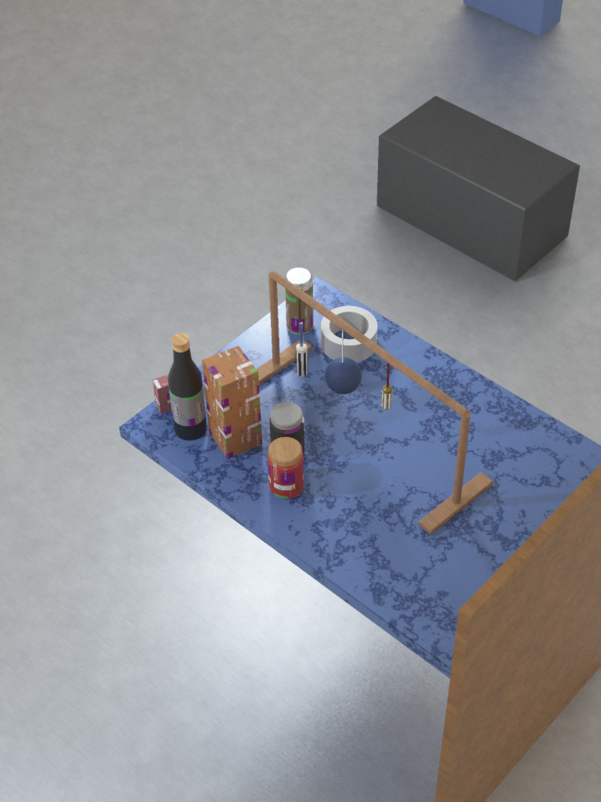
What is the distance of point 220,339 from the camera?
11.543 feet

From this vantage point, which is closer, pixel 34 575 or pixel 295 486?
pixel 295 486

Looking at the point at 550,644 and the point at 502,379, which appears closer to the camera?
the point at 550,644

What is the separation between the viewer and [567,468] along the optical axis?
237.8 cm

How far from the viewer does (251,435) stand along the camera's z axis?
239.7 cm

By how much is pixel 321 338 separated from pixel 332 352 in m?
0.042

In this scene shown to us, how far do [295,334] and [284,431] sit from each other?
0.345 m

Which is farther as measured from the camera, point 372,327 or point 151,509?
point 151,509

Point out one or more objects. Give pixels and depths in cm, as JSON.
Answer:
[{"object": "ball", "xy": [343, 375], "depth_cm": 235.4}]

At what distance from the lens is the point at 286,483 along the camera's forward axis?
2305 mm

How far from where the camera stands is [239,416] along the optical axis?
2.342 metres

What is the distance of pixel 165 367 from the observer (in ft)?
11.325

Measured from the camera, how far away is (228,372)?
228.8 cm

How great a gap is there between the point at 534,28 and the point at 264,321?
2.273m

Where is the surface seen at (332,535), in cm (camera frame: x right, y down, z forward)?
(5.4, 23.0, 228.7)

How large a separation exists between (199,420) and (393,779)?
84.8 centimetres

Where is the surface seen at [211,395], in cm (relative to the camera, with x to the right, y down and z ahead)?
(-15.6, -0.9, 234.1)

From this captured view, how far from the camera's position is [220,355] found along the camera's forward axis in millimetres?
2315
